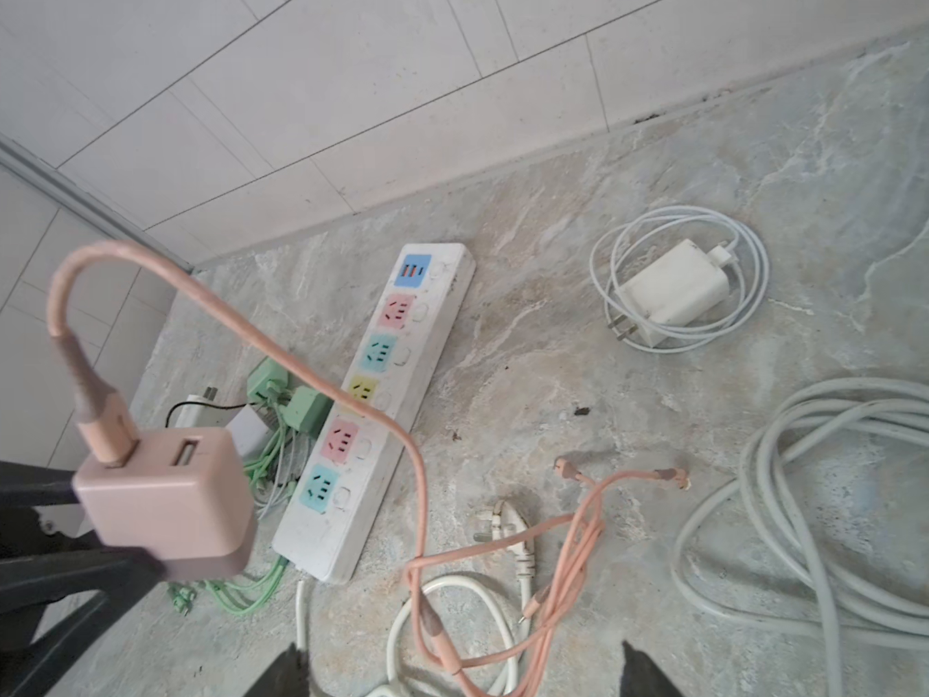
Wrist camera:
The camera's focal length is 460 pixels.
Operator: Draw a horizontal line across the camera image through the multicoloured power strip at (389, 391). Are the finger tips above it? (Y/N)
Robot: N
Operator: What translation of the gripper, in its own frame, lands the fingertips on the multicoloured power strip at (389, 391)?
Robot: left: 2.3 in; down: 3.1 in; forward: 12.2 in
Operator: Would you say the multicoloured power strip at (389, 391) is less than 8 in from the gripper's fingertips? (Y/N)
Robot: N
